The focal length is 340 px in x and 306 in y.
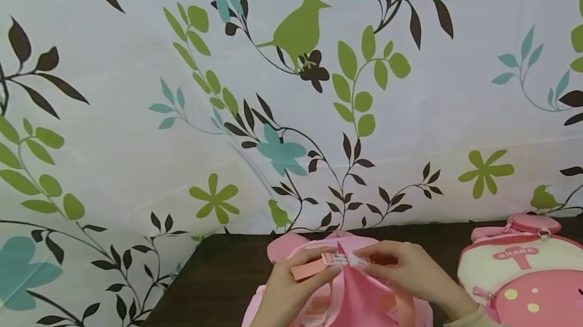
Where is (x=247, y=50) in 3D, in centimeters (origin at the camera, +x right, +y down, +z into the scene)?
(-5.8, -17.8, 53.0)

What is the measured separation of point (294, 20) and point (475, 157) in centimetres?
37.7

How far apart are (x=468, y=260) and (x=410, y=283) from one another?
0.737 ft

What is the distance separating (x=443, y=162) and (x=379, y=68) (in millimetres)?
220

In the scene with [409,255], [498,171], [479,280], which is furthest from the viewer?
[498,171]

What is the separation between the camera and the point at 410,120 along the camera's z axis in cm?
52.5

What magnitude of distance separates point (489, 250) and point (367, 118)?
0.35 meters

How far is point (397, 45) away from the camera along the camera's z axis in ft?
1.52

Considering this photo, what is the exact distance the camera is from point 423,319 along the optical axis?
0.46 meters

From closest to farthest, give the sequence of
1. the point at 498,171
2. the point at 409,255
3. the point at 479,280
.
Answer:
the point at 409,255 → the point at 479,280 → the point at 498,171

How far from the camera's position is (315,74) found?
51.7 centimetres

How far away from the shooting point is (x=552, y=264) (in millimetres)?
481

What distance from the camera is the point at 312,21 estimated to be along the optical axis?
0.48m

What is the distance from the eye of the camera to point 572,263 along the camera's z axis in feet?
1.53

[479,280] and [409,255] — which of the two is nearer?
[409,255]

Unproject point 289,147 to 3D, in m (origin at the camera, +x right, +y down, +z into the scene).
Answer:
(-0.001, -0.032, 0.629)

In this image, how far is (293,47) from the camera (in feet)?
1.65

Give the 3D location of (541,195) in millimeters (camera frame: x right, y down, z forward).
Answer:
(490, 65, 592)

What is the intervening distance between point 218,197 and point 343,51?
42.2cm

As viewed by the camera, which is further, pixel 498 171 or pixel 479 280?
pixel 498 171

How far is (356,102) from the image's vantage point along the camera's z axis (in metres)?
0.53

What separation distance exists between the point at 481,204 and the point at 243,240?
0.56 m
